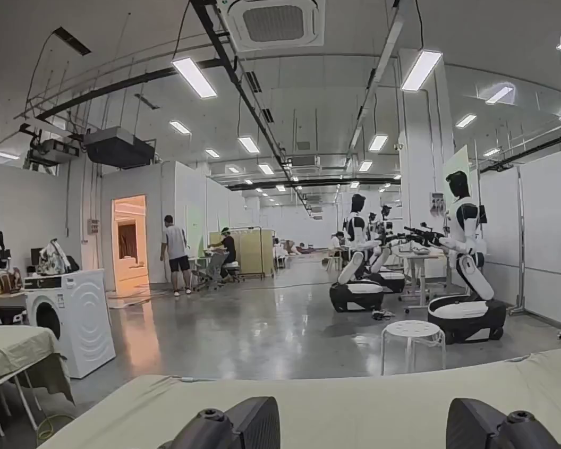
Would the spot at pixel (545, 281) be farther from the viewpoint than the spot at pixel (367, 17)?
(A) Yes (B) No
(B) No
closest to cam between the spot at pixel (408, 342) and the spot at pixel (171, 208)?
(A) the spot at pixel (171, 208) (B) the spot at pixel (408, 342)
(B) the spot at pixel (408, 342)
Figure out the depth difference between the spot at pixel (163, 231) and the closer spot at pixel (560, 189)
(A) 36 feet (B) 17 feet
(B) 17 feet
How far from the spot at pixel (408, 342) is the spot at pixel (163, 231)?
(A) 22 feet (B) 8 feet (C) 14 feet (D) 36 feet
(A) 22 feet
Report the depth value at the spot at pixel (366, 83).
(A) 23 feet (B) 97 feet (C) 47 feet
(A) 23 feet
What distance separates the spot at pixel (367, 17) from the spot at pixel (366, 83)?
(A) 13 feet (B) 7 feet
(B) 7 feet
